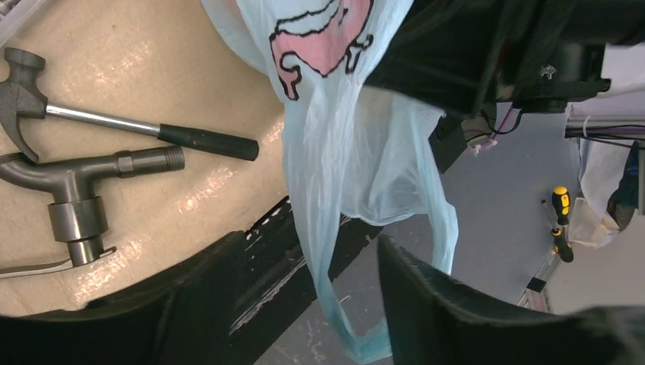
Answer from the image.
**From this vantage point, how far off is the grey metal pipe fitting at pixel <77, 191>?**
20.7cm

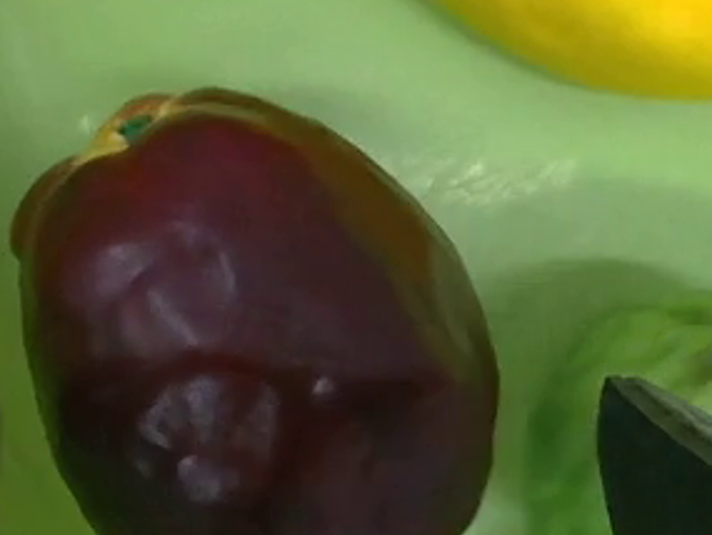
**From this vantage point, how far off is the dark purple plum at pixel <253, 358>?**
14.7cm

